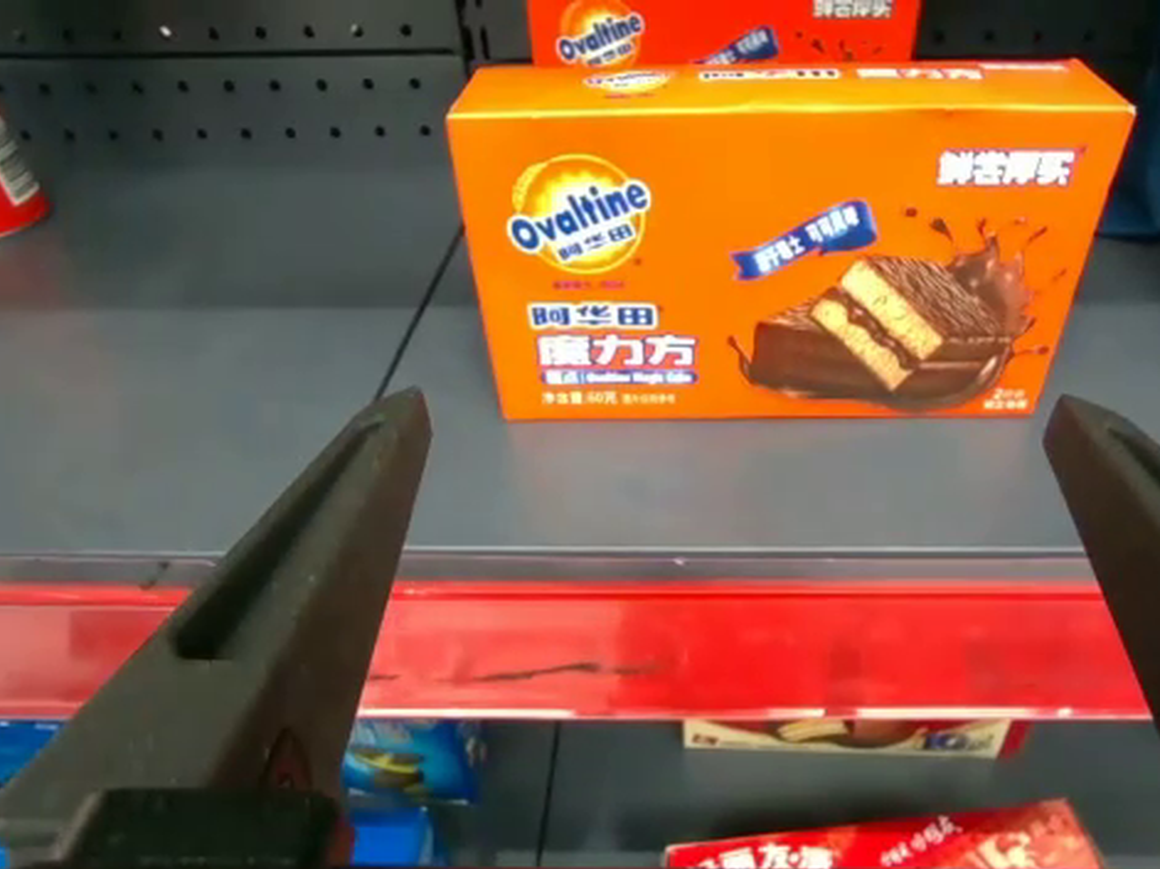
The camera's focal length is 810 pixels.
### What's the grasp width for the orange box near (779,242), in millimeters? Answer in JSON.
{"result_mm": 108}

